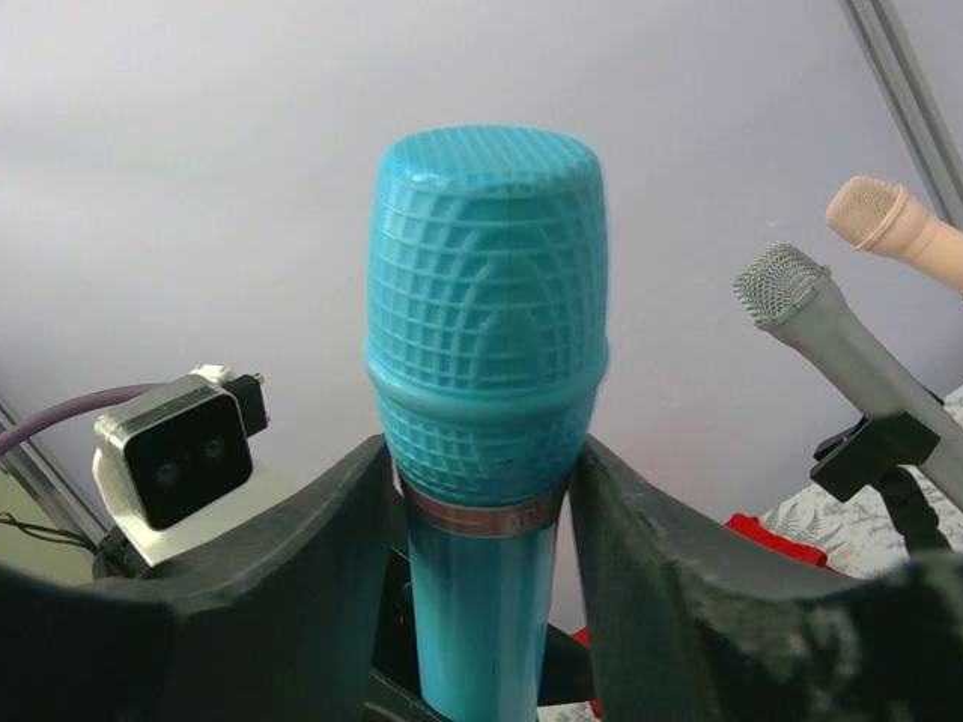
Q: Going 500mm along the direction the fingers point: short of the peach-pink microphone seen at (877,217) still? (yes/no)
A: no
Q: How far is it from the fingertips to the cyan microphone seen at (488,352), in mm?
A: approx. 51mm
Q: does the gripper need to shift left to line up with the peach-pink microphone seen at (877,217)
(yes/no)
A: no
